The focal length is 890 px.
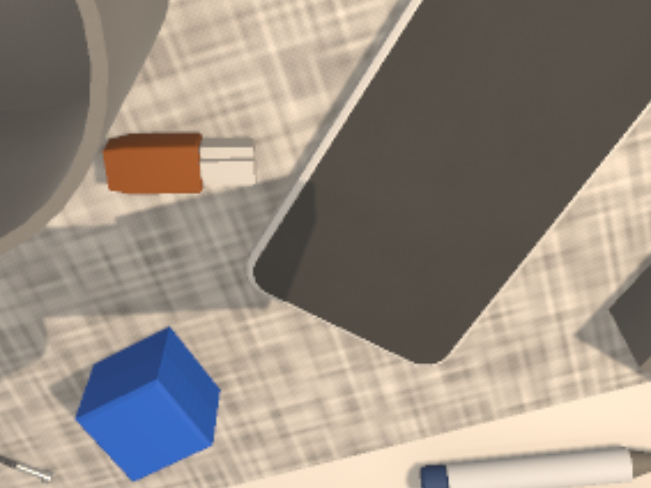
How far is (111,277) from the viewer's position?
278 millimetres

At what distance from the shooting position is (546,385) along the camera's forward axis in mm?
302

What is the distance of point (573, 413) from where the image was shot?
0.31 m

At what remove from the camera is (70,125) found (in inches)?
8.84

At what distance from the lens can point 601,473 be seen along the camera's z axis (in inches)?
12.11

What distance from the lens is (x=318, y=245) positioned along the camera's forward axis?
0.26 meters

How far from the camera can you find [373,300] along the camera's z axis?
10.79 inches

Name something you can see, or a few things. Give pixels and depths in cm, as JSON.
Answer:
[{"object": "plug", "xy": [178, 162], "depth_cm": 24.7}, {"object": "phone", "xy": [495, 95], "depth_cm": 24.2}, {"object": "block", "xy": [150, 406], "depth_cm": 26.5}, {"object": "bolt", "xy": [17, 466], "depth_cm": 31.1}, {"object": "marker", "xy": [539, 473], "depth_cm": 30.9}]
